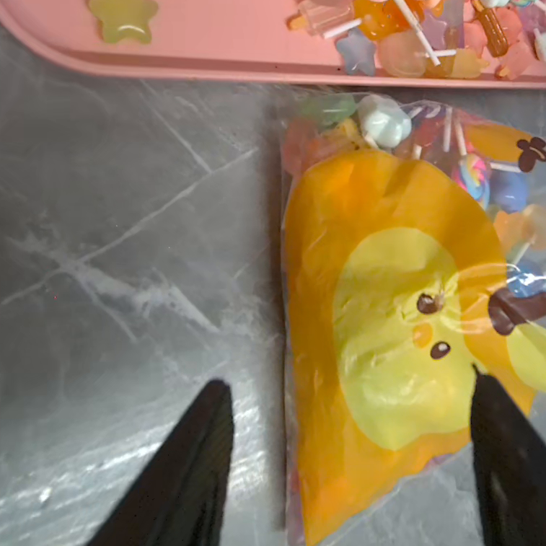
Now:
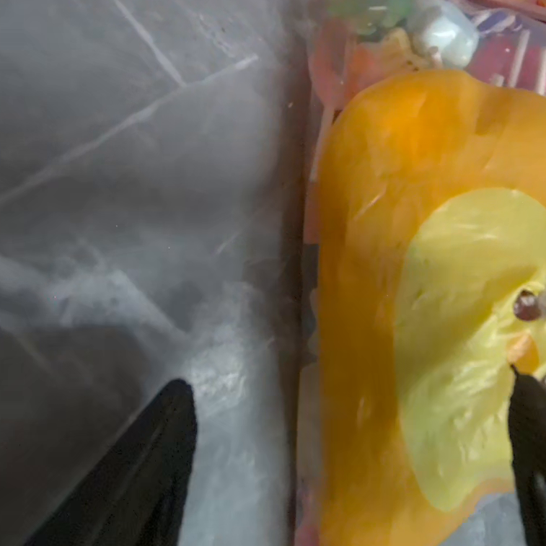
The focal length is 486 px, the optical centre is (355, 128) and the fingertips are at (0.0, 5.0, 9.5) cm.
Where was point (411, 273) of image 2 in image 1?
[343, 285]
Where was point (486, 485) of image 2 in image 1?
[428, 439]
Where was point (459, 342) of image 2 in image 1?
[376, 330]
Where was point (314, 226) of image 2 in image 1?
[285, 258]
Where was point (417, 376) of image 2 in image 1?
[349, 354]
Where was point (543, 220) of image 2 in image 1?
[435, 247]
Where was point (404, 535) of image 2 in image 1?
[354, 464]
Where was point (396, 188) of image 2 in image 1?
[332, 230]
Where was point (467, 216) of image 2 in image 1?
[381, 247]
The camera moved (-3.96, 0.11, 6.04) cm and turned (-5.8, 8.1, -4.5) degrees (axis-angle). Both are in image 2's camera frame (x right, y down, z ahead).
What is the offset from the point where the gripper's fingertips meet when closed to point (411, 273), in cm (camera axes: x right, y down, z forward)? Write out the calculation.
Same point in image 1: (343, 285)
Lens distortion: small
With the camera's turn undone = (343, 285) rotated by (5.8, -8.1, 4.5) degrees = (265, 230)
Parallax in x = 265 − 411 = -146 px
Pixels from centre = 265 − 355 = -90 px
Depth = (focal length × move right − pixels from centre × move ahead) ÷ parallax = (486 × (-3.96) − (-90) × 6.04) ÷ (-146) = (-1924.56 − (-543.6)) ÷ (-146) = -1380.96 ÷ (-146) = 9.5 cm
Right of the camera ≈ 1.1 cm
Down from the camera ≈ 2.6 cm
Offset = (right, down, depth) − fingertips = (1.1, 2.6, 9.5) − (0.0, 5.0, 9.5) = (1.1, -2.4, 0.0) cm
Is that point where the fingertips would close? no
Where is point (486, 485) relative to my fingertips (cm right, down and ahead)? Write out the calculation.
Same point in image 1: (428, 439)
Lens distortion: small
With the camera's turn undone = (428, 439) rotated by (5.8, -8.1, 4.5) degrees = (336, 373)
Parallax in x = 336 − 486 = -150 px
Pixels from centre = 336 − 355 = -19 px
Depth = (focal length × move right − pixels from centre × move ahead) ÷ parallax = (486 × (-3.96) − (-19) × 6.04) ÷ (-150) = (-1924.56 − (-114.76)) ÷ (-150) = -1809.8 ÷ (-150) = 12.1 cm
Right of the camera ≈ 3.3 cm
Down from the camera ≈ 8.4 cm
Offset = (right, down, depth) − fingertips = (3.3, 8.4, 12.1) − (0.0, 5.0, 9.5) = (3.3, 3.4, 2.6) cm
Is that point where the fingertips would close? no
